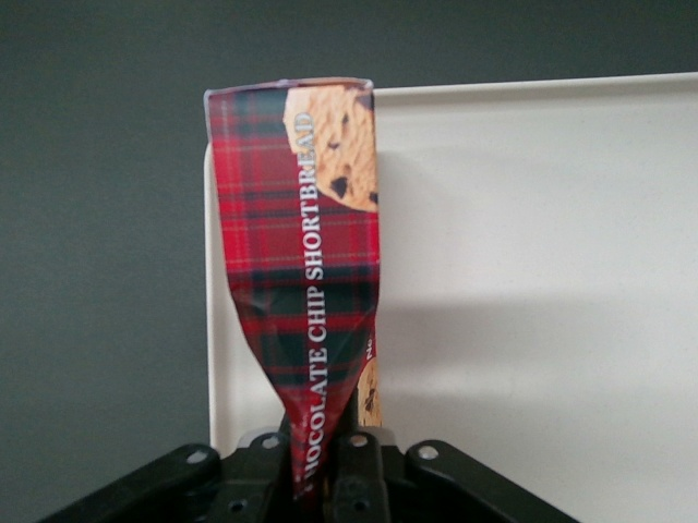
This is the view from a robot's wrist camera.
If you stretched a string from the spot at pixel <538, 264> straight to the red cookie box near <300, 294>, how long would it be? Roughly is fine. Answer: around 15 cm
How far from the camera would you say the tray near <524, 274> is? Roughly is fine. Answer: around 21 cm
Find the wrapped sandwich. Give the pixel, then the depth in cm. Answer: not found
